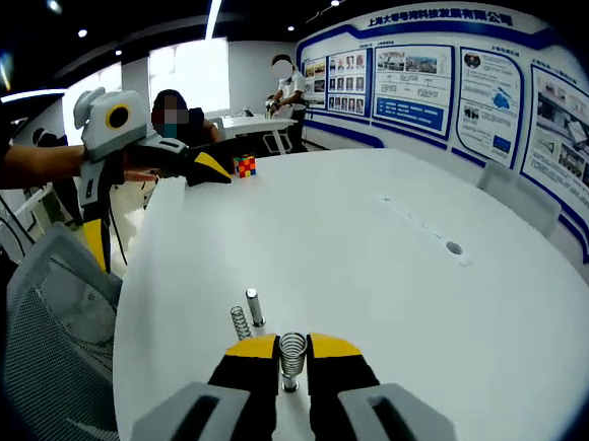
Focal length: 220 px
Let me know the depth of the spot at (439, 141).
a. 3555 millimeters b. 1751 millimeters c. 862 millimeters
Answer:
b. 1751 millimeters
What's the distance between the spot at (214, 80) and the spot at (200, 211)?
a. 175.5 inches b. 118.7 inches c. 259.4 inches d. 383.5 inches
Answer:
a. 175.5 inches
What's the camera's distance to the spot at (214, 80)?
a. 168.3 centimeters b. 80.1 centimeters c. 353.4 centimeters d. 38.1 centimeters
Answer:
c. 353.4 centimeters
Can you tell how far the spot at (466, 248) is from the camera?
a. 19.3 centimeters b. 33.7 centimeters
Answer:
b. 33.7 centimeters
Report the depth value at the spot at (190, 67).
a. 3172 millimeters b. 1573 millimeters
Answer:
a. 3172 millimeters
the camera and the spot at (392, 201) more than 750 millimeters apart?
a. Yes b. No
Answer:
b. No
